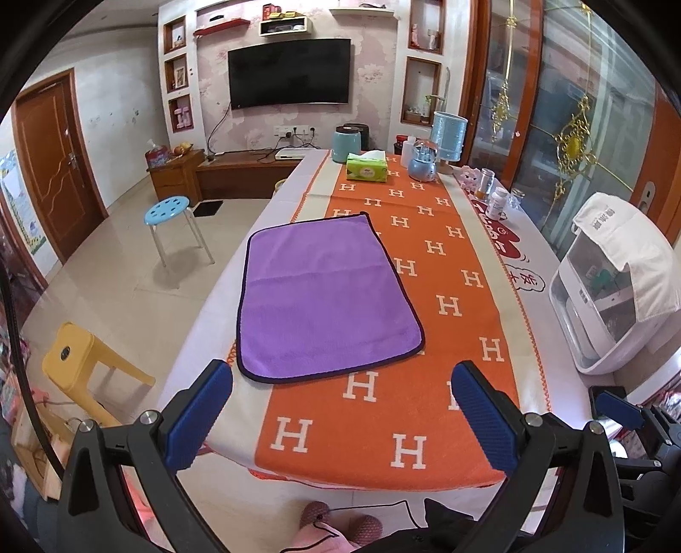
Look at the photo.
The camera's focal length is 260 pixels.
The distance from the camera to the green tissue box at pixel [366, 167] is 0.767m.
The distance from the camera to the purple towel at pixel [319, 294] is 0.449m.
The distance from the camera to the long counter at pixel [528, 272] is 0.532m.
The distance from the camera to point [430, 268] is 0.517m.
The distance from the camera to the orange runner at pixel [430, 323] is 0.419m.
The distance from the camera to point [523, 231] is 0.676m.
